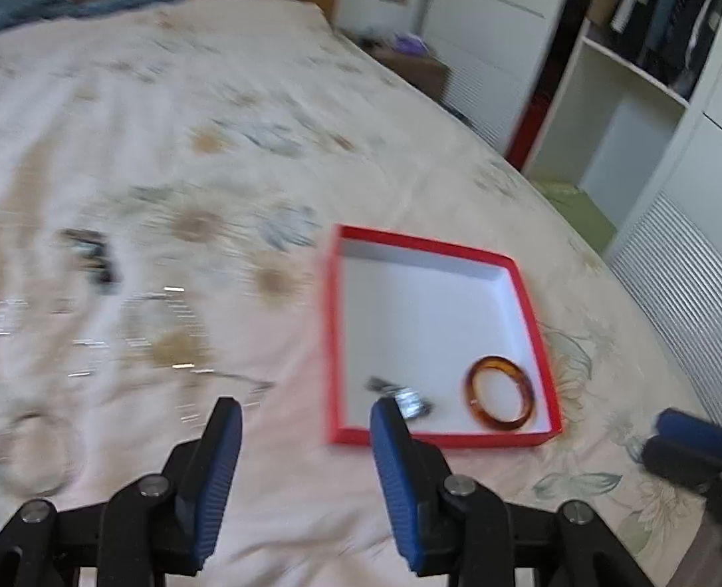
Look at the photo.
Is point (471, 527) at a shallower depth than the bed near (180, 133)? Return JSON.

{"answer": true}

